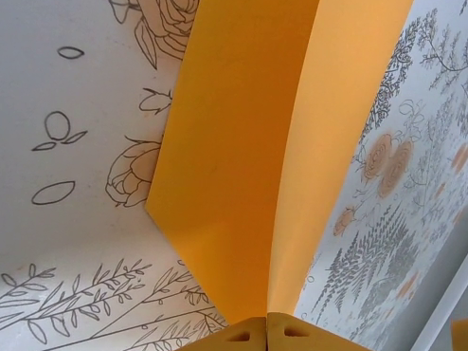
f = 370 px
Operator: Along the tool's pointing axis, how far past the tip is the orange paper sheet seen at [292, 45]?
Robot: 11 millimeters
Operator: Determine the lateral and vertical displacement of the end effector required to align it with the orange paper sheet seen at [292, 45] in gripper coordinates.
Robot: right: 5 millimeters; up: 67 millimeters
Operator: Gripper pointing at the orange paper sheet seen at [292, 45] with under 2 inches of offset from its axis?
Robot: no
